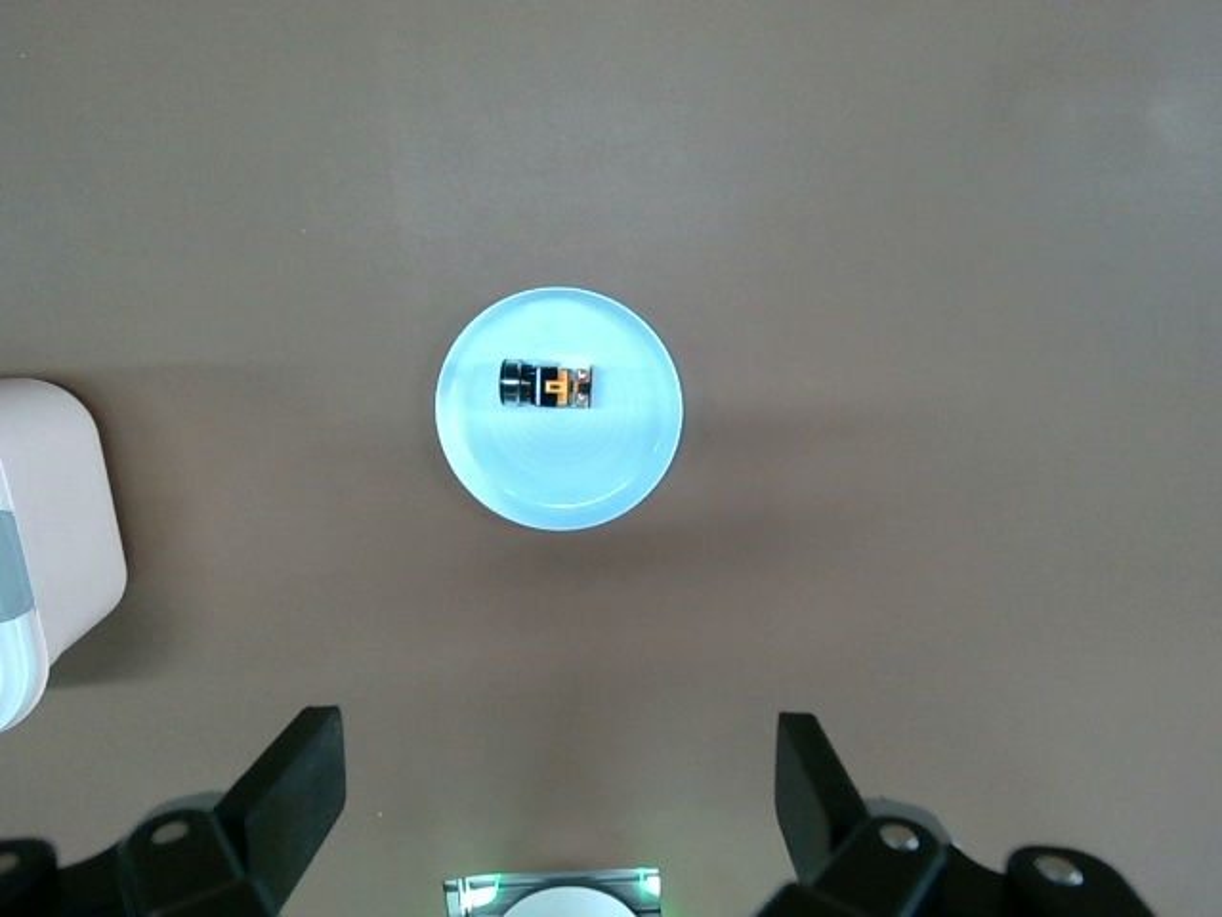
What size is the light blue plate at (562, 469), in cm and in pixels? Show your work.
Actual size ~ 18.5 cm
Edge pixels: (436, 408), (680, 408)
Apparent size = 680 - 436 = 244 px
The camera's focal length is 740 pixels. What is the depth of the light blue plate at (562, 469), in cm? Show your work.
Depth = focal length * actual size / apparent size = 740 * 18.5 / 244 = 56.1 cm
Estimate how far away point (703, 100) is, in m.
0.53
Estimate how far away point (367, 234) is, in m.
0.54
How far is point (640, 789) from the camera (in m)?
0.66
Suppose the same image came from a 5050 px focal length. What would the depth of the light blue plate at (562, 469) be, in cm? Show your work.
Depth = focal length * actual size / apparent size = 5050 * 18.5 / 244 = 382.9 cm
